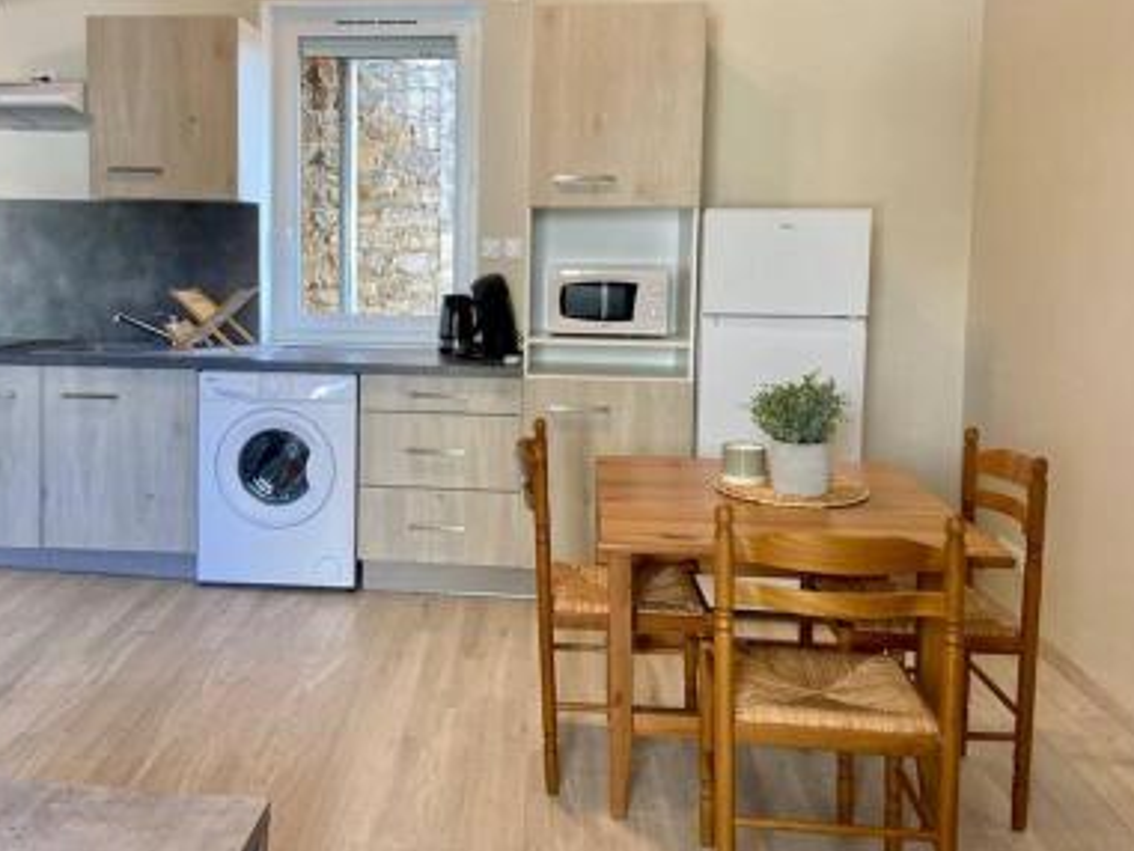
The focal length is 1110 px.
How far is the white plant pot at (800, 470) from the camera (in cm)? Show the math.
Opposite edges: (769, 470), (832, 470)
Real span: about 14.2 cm
Span in pixels = 832 - 769 = 63 px
Distance from the camera = focal length * real span / span in pixels = 1110 * 14.2 / 63 = 250.2 cm
